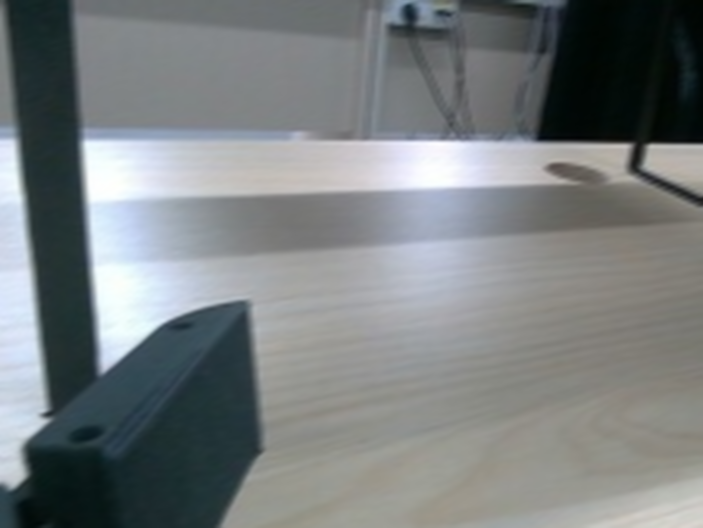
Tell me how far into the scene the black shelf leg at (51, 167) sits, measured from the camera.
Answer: 17.0 cm
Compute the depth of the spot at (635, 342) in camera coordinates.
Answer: 26.8 cm
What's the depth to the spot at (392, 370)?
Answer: 24.0 cm
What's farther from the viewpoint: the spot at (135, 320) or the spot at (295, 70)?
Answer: the spot at (295, 70)
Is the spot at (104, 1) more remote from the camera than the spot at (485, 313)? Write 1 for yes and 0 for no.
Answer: 1
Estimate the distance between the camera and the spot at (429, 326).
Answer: 27.1 cm
